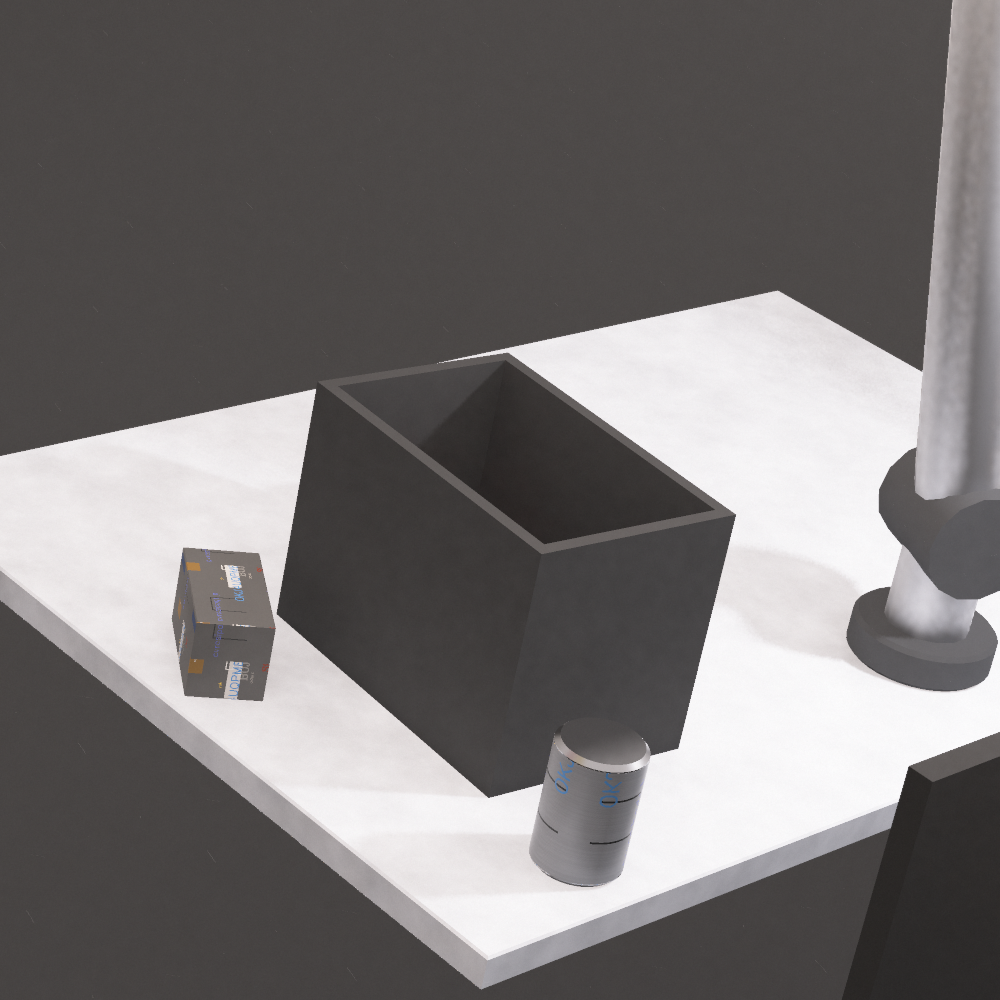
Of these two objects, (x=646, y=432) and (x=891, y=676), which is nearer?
(x=891, y=676)

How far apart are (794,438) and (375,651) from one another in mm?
757

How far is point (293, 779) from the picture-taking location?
8.143ft

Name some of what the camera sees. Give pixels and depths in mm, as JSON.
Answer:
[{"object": "can", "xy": [589, 801], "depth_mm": 2384}]

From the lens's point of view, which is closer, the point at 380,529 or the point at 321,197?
the point at 380,529

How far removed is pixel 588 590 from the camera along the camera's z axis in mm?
2466

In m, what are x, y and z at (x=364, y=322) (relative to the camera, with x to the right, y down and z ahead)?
(-0.212, -0.277, 5.006)

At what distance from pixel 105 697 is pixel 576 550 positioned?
1.551 m

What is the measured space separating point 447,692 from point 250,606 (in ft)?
0.576

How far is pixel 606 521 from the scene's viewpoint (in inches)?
104.05

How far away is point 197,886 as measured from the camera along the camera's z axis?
356.0 centimetres

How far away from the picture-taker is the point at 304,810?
2.447 metres

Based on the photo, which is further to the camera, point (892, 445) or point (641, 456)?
point (892, 445)

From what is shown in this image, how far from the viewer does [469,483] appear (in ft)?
9.057

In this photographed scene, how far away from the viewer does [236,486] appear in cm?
290.1

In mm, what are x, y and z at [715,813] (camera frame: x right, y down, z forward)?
(172, 250, 2553)

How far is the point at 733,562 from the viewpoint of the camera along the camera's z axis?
2.950 meters

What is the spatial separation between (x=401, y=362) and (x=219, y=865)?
144.5cm
